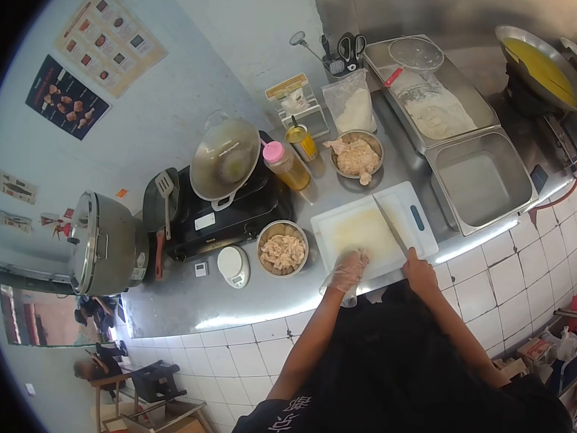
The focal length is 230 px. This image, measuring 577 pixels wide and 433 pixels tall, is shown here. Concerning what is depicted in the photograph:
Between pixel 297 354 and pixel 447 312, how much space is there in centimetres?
33.8

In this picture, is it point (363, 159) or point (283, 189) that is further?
point (283, 189)

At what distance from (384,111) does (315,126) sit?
316mm

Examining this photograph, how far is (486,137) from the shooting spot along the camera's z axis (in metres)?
0.496

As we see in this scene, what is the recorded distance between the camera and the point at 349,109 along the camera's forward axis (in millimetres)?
671

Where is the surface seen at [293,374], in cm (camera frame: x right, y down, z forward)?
(-0.4, 32.3, 39.2)

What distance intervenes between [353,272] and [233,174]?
0.478 m

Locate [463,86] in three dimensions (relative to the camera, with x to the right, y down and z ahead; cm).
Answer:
(67.7, -54.0, 61.0)

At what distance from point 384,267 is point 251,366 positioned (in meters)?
1.552

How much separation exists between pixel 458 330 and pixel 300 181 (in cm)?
62.9

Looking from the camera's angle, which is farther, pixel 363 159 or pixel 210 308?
pixel 210 308

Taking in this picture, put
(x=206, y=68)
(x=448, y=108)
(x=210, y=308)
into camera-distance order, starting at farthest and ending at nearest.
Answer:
(x=210, y=308) → (x=206, y=68) → (x=448, y=108)

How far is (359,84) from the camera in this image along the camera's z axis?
58.8 cm

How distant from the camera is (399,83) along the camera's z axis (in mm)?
736

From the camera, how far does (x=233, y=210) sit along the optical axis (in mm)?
776

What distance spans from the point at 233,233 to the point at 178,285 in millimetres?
402

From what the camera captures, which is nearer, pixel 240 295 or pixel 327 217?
pixel 327 217

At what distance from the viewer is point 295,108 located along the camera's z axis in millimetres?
662

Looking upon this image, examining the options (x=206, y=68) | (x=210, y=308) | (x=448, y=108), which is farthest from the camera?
(x=210, y=308)

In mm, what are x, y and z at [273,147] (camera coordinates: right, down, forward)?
(-43, -184, 600)

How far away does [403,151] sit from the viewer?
2.613 feet

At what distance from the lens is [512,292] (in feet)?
3.032

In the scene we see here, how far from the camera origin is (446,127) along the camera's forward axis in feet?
1.989
